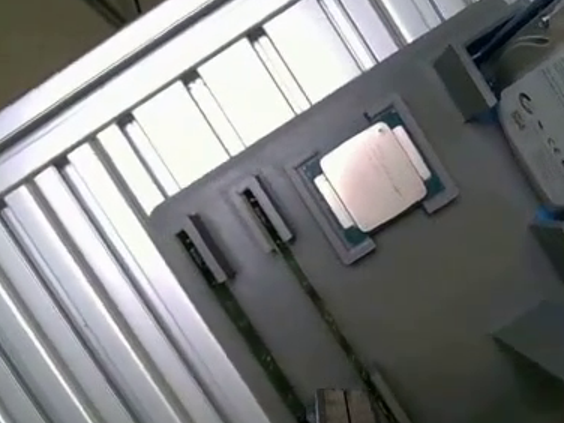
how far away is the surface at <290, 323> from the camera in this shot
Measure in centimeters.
Close to 29.5 centimeters.
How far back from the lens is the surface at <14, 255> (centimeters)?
That's 30.9 centimeters.
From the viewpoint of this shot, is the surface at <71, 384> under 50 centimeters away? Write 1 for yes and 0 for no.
1
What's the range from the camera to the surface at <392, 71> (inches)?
It's roughly 11.6 inches from the lens.
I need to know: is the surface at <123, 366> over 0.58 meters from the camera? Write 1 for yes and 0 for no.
0
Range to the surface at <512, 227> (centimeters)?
Close to 29.0 centimeters.
